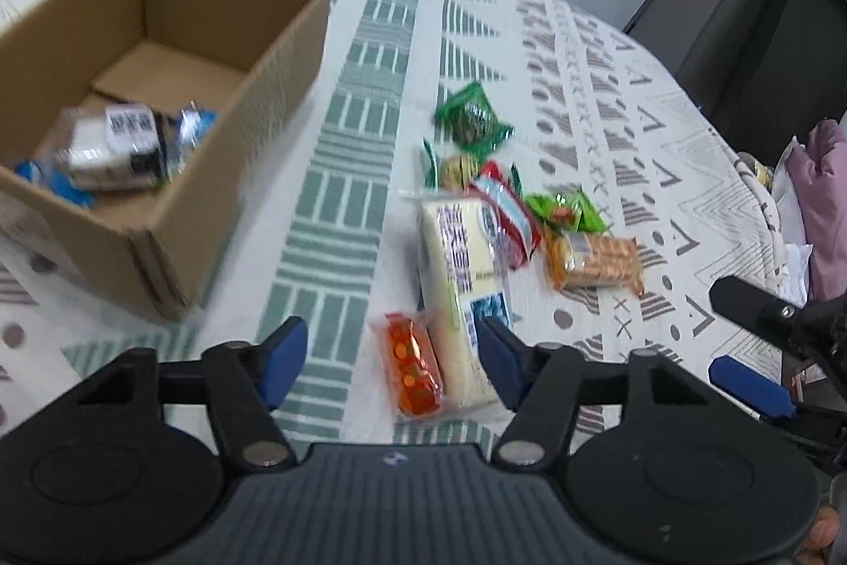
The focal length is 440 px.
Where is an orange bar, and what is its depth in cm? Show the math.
Location: (412, 366)
Endpoints: (385, 370), (436, 358)
Span in pixels = sqrt((436 - 385)^2 + (370 - 358)^2) = 52 px
Real span: about 2.7 cm
Distance = focal length * real span / span in pixels = 440 * 2.7 / 52 = 22.8 cm
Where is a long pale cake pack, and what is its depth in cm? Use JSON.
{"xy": [456, 275], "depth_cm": 22.4}
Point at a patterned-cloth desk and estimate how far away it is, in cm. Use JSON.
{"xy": [459, 22], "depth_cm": 44.5}
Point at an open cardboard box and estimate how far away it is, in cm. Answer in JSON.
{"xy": [259, 75], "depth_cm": 17.8}
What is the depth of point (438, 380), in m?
0.211
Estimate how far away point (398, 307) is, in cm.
24.6
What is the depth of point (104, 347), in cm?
18.2
